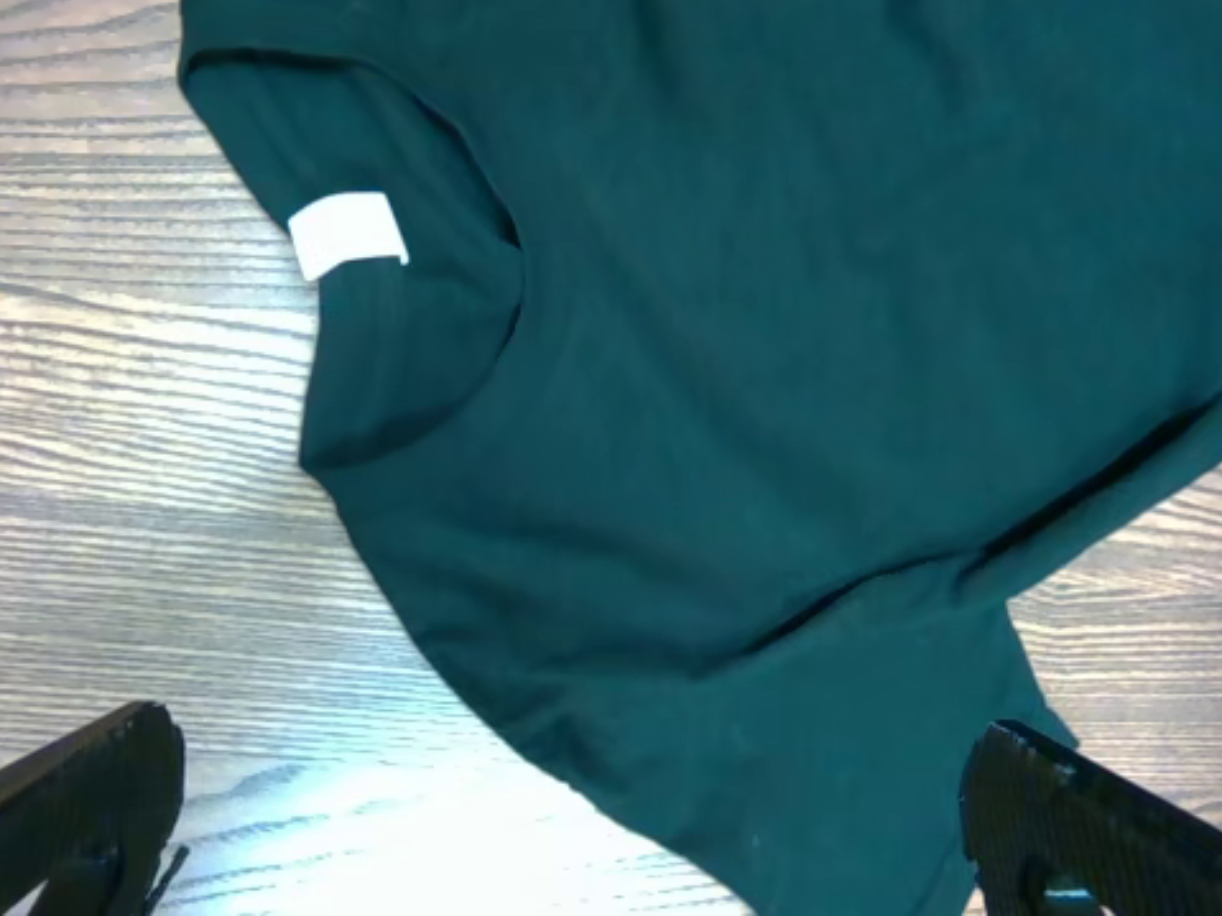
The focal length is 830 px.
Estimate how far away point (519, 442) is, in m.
0.312
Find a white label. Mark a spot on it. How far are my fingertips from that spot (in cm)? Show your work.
Where the fingertips would meet: at (571, 752), depth: about 9.5 cm
White label: at (348, 233), depth: about 29.2 cm
Forward = object depth - fingertip depth = 29.2 - 9.5 = 19.7 cm
Right of the fingertips: about -8.1 cm
Down from the fingertips: about -11.3 cm
Total distance = sqrt(forward^2 + right^2 + down^2) = sqrt(19.7^2 + (-8.1)^2 + (-11.3)^2) = 24.1 cm
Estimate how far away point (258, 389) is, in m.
0.298
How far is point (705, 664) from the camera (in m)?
0.329
